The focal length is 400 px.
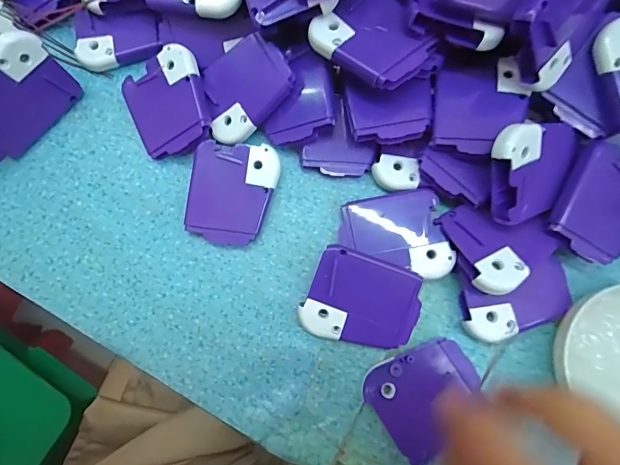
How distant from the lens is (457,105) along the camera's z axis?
0.231 meters

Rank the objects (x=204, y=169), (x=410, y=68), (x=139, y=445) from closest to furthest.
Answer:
1. (x=410, y=68)
2. (x=204, y=169)
3. (x=139, y=445)

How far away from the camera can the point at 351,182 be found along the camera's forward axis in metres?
0.257

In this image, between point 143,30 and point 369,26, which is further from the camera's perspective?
point 143,30

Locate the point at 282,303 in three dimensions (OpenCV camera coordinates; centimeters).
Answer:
(-1.7, 4.2, 24.4)

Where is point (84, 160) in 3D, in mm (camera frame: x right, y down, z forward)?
(-148, -47, 253)

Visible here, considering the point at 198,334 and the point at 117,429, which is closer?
the point at 198,334

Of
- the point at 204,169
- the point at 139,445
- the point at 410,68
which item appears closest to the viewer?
the point at 410,68

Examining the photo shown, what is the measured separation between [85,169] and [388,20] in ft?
0.684

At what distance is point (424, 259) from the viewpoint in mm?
236

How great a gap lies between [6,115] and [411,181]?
248 millimetres

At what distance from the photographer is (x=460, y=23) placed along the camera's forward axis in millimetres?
206

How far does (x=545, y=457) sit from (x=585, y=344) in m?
0.109

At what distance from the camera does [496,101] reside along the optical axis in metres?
0.229

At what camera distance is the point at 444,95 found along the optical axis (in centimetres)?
23.4

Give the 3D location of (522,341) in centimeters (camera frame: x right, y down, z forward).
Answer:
(12.4, 6.3, 24.6)

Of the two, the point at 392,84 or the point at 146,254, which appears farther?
the point at 146,254

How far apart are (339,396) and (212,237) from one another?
0.117 m

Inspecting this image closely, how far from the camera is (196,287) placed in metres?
0.244

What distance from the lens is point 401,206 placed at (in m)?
0.241

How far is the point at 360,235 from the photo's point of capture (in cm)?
24.2

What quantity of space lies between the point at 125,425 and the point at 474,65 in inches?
14.30
